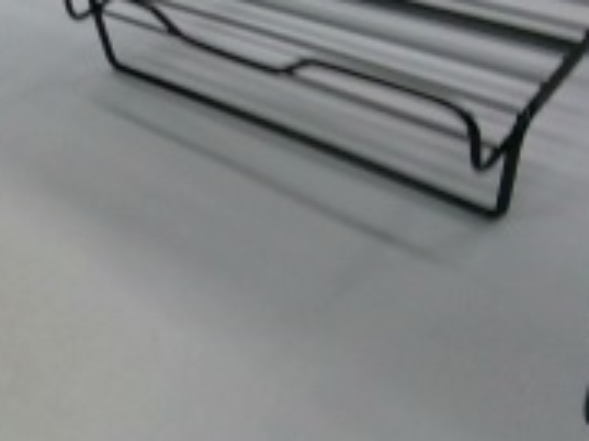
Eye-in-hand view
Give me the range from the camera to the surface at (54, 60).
35.6 centimeters
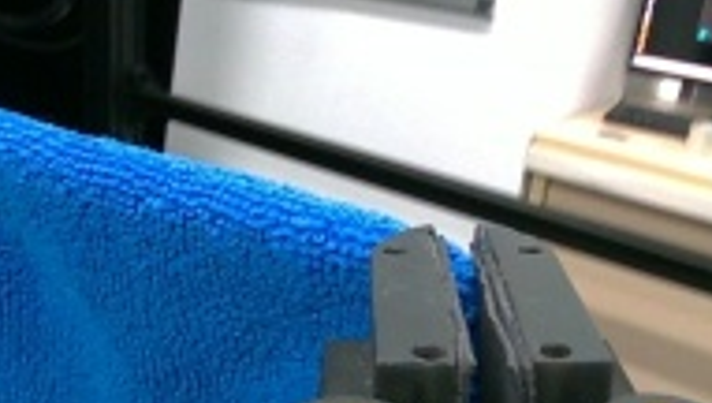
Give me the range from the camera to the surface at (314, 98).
158.5 centimeters
